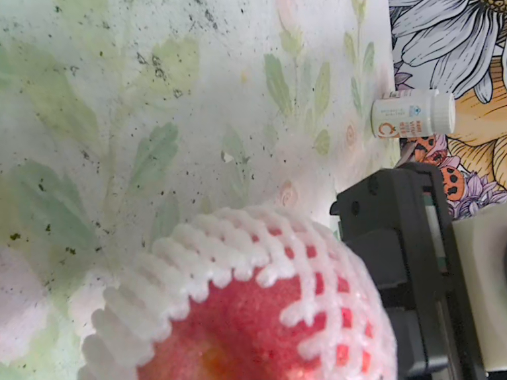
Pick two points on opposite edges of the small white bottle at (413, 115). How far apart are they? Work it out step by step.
Physical size ≈ 5.0 cm
Edges: (413, 89), (413, 137)
Apparent size = 137 - 89 = 48 px
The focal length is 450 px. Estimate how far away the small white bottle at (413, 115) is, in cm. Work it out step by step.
Depth = focal length × physical size / apparent size = 450 × 5.0 / 48 = 46.9 cm
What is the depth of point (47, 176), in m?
0.167
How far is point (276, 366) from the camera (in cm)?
9.2
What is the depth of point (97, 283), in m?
0.186
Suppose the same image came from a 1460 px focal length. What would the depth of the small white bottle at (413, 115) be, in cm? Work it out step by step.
Depth = focal length × physical size / apparent size = 1460 × 5.0 / 48 = 152.1 cm
